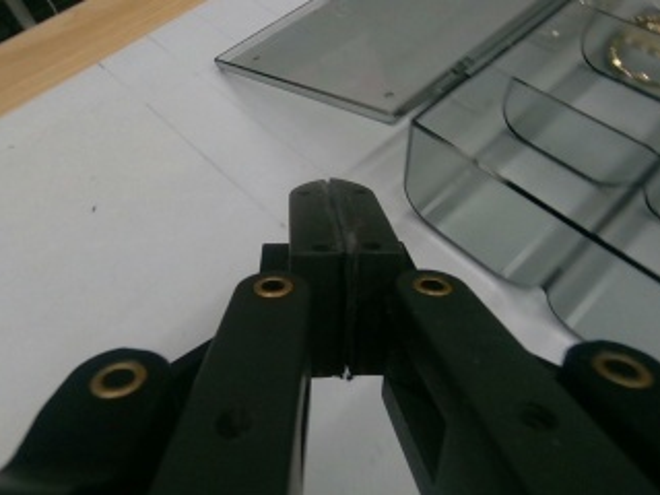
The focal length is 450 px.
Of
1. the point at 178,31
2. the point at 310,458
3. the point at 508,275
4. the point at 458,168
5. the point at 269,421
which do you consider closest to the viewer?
the point at 269,421

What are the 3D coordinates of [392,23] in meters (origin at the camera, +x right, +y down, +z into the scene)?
(0.033, -0.119, 0.239)

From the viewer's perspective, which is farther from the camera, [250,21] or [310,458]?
[250,21]

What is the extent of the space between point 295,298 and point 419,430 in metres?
0.03

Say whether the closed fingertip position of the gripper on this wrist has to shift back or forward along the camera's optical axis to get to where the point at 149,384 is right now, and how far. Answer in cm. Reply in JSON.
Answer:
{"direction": "back", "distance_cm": 4.9}

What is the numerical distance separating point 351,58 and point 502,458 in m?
0.21

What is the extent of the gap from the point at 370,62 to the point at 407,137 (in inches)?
2.08

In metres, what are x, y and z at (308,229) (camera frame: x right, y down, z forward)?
(-0.005, -0.004, 0.096)

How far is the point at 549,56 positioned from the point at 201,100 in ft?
0.56

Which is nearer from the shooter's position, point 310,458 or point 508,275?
point 310,458

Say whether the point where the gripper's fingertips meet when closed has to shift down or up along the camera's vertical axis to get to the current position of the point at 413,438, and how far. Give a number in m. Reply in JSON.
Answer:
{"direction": "down", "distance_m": 0.036}

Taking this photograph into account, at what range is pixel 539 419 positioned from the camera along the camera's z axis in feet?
0.18

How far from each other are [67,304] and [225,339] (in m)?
0.13

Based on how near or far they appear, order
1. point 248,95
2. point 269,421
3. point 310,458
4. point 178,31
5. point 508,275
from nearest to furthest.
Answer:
point 269,421
point 310,458
point 508,275
point 248,95
point 178,31

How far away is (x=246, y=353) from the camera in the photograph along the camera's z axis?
0.06 meters

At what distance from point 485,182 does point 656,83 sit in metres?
0.10

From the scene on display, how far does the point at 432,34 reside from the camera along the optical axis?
23.3cm

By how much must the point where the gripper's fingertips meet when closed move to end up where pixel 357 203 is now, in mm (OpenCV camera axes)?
(8, -6, 1)

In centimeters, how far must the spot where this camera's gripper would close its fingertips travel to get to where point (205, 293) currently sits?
7.3

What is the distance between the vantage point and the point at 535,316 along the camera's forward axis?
0.15m

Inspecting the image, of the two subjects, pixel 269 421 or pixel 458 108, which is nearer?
pixel 269 421

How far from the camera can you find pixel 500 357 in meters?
0.06

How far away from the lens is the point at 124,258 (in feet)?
0.56

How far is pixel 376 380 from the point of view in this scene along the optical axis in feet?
0.47

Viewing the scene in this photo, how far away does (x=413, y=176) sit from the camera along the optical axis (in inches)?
7.31

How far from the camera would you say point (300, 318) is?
0.07 m

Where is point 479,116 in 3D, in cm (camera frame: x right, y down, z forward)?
(6.6, -5.8, 20.2)
